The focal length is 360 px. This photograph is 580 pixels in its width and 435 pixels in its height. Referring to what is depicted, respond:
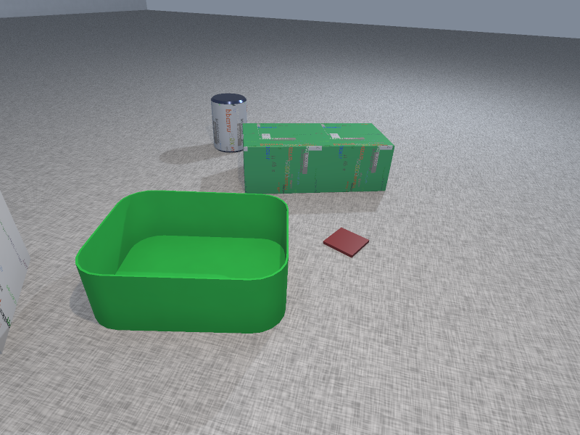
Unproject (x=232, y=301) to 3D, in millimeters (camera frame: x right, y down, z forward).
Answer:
(-56, 81, 345)

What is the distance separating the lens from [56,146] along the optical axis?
76.1 centimetres

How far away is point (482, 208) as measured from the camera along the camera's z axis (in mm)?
614

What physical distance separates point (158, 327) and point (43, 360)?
0.340ft

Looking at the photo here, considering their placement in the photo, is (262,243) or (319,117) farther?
(319,117)

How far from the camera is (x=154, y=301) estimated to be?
0.345 metres

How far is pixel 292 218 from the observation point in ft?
1.841

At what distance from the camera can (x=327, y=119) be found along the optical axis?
3.289ft

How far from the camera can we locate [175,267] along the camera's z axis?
0.447 meters

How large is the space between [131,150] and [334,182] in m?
0.447

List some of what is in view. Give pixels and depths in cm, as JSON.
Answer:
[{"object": "can", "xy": [228, 121], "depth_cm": 73.3}, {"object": "tile", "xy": [346, 242], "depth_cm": 50.6}, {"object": "bin", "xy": [188, 250], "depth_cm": 47.8}, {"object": "box", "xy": [315, 158], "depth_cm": 59.9}]

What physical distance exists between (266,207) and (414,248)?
219mm

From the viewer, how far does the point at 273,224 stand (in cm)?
48.8

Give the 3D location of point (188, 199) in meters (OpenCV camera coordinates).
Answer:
(-0.135, -0.025, 0.472)

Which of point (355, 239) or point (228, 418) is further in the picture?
point (355, 239)

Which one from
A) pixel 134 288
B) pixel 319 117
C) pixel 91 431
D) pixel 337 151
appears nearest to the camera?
pixel 91 431

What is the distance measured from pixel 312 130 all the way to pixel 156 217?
32.3cm

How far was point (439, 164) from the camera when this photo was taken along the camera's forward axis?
76.7 centimetres
